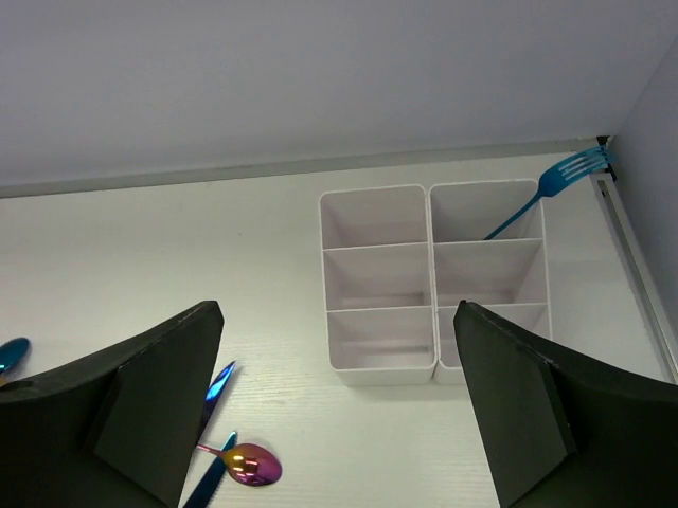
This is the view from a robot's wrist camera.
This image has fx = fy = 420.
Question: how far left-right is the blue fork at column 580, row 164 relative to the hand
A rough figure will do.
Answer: Right by 0.19 m

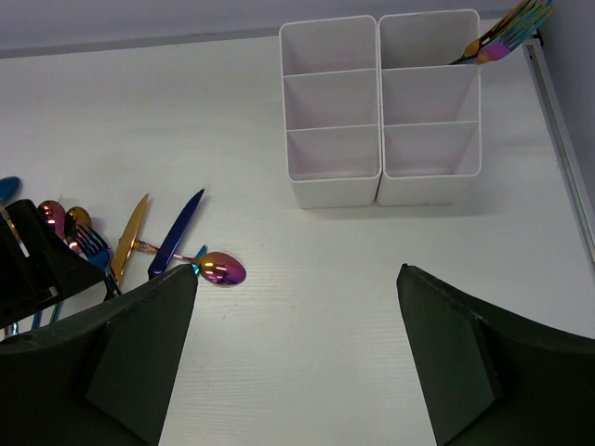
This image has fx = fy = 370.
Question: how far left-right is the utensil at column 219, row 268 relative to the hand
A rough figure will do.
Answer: Left by 0.08 m

